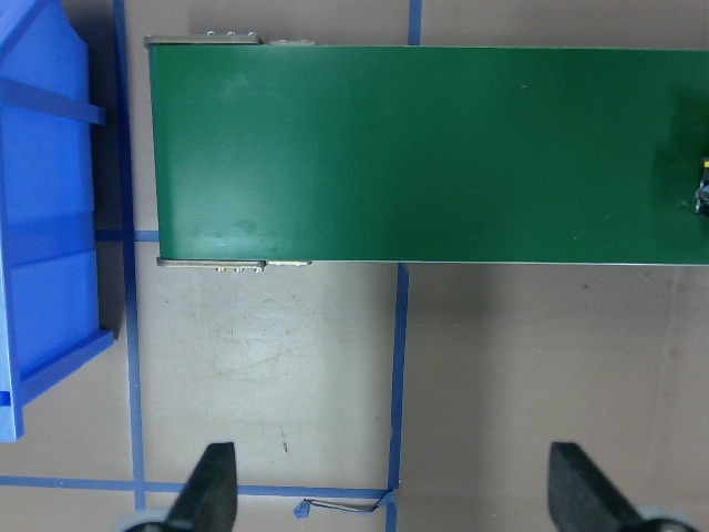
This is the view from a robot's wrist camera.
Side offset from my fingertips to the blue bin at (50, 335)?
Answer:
24.1 centimetres left
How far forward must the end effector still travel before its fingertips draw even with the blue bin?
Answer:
21.7 centimetres
